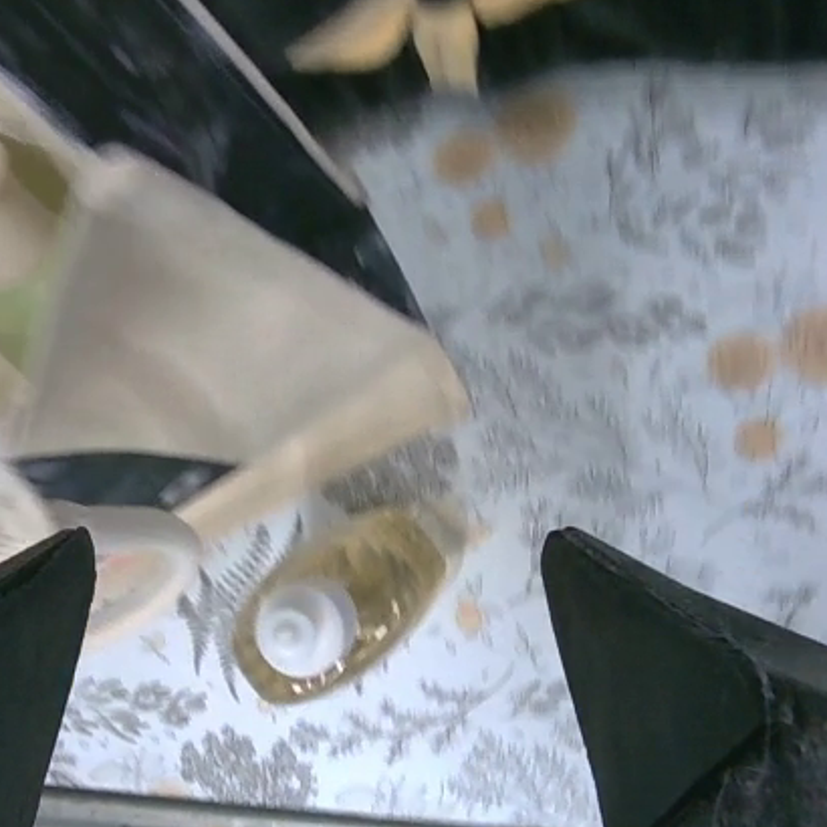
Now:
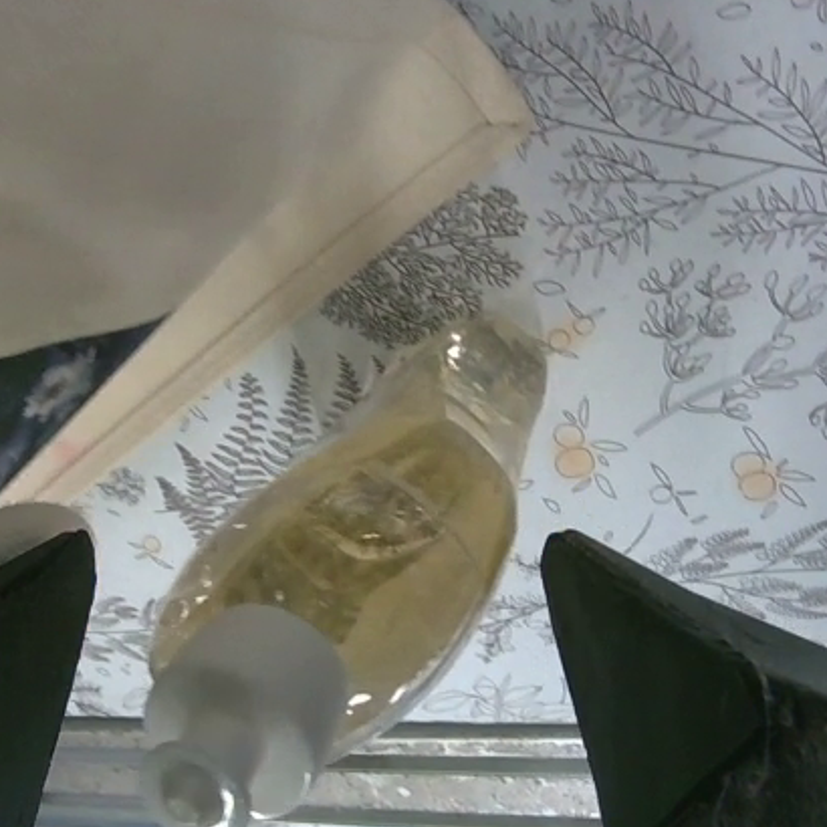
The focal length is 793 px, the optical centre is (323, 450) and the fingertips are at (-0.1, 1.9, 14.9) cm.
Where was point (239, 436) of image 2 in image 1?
[244, 566]
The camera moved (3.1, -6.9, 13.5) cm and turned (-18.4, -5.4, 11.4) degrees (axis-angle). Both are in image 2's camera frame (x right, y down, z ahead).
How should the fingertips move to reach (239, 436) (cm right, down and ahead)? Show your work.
In image 1: (244, 566)
Lens distortion: small
With the camera's turn undone = (244, 566) rotated by (18.4, 5.4, -11.4) degrees = (318, 317)
Parallax in y = 317 − 436 = -119 px
Pixels from centre = 317 − 450 = -133 px
Depth = (focal length × move down − pixels from centre × move ahead) ÷ parallax = (793 × (-6.9) − (-133) × 13.5) ÷ (-119) = (-5471.7 − (-1795.5)) ÷ (-119) = -3676.2 ÷ (-119) = 30.9 cm
Right of the camera = (x − centre x) × depth ÷ focal length = (239 − 323) × 30.9 ÷ 793 = -3.3 cm
Down from the camera = (y − centre y) × depth ÷ focal length = (436 − 450) × 30.9 ÷ 793 = -0.5 cm
From the fingertips = (right, down, depth) − fingertips = (-3.3, -0.5, 30.9) − (-0.1, 1.9, 14.9) = (-3.2, -2.4, 16.0) cm
Is that point where the fingertips would close? no
